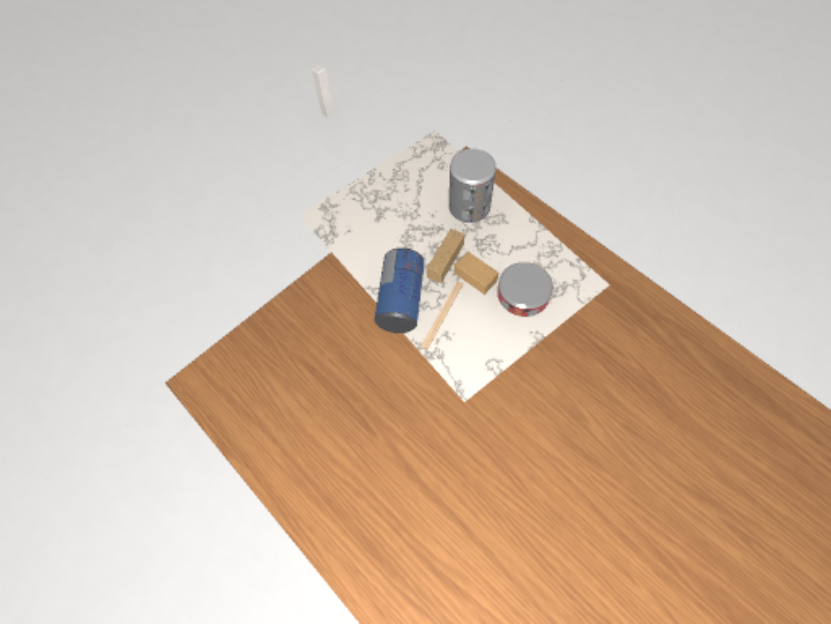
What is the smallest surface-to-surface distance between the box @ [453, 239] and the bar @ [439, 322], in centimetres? 2.2 cm
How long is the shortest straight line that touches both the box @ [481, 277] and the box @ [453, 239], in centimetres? 1.0 cm
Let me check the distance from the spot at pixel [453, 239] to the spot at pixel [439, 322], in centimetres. 14.3 cm
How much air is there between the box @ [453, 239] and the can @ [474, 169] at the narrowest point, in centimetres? 3.9 cm
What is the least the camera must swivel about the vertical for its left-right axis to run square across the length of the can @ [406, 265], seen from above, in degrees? 10°
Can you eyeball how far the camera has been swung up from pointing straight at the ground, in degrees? 27°
